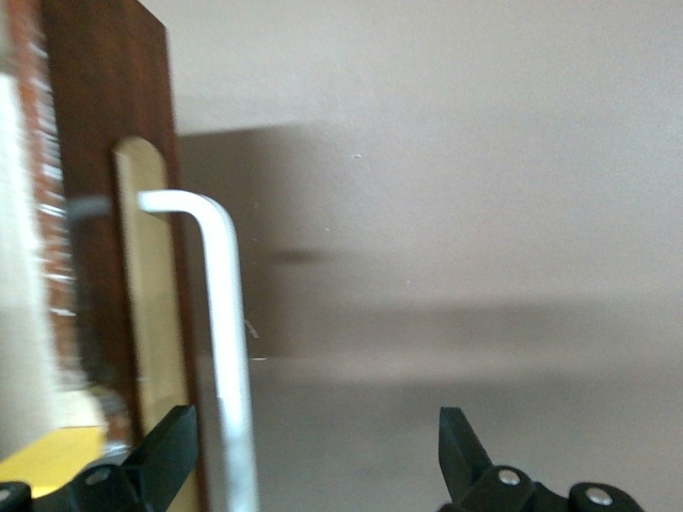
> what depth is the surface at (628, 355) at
I'd estimate 11.1 inches.
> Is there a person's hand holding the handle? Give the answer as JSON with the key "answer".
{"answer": "no"}
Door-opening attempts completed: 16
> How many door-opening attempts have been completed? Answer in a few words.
16 attempts
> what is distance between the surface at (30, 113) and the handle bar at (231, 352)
About 3.9 inches apart.
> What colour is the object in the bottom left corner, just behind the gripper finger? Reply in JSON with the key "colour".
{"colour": "yellow"}
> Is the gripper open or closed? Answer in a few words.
It is open
